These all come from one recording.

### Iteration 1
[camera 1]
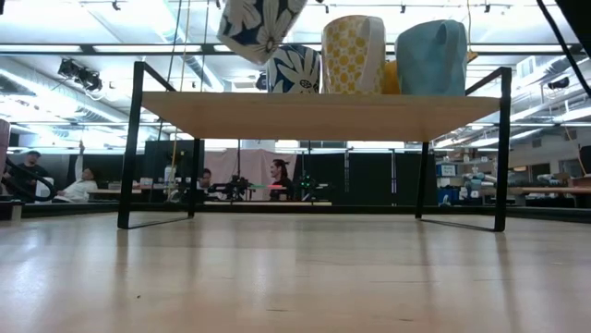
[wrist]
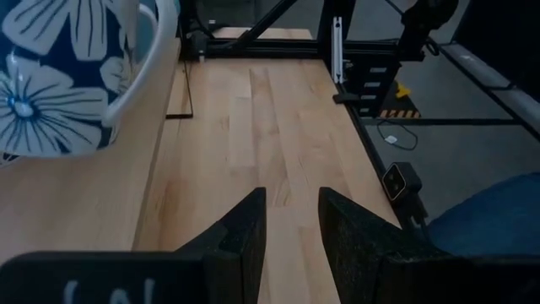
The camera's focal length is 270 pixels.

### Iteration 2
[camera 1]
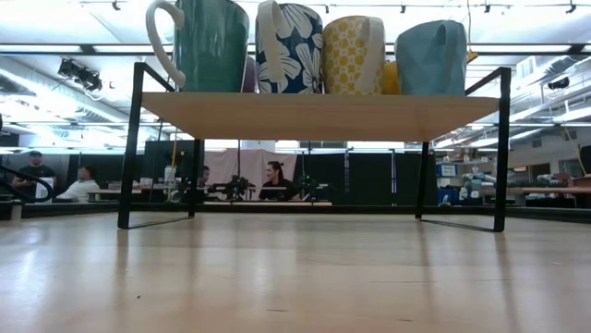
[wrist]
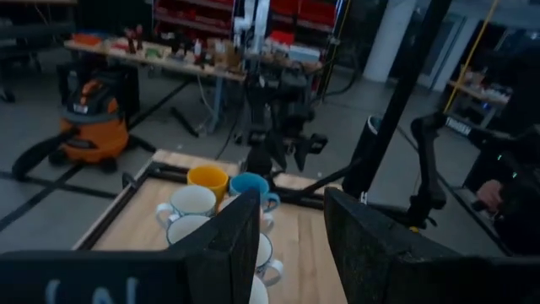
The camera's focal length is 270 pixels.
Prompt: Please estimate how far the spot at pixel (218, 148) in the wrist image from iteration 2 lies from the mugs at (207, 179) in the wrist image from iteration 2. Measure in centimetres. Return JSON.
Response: {"estimate_cm": 244.0}

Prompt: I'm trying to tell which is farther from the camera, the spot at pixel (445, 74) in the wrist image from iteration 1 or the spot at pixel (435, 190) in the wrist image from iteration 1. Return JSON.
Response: {"estimate": "spot at pixel (445, 74) in the wrist image from iteration 1"}

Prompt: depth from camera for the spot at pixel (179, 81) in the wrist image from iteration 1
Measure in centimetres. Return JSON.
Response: {"estimate_cm": 60.2}

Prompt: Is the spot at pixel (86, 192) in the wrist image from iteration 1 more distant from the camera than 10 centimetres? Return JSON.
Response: {"estimate": true}

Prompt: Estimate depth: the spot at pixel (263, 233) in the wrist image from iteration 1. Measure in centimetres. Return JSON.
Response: {"estimate_cm": 9.5}

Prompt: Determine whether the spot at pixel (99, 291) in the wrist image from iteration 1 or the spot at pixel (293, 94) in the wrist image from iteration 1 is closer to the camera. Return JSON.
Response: {"estimate": "spot at pixel (99, 291) in the wrist image from iteration 1"}

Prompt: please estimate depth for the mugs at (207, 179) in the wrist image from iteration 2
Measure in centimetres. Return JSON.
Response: {"estimate_cm": 62.9}

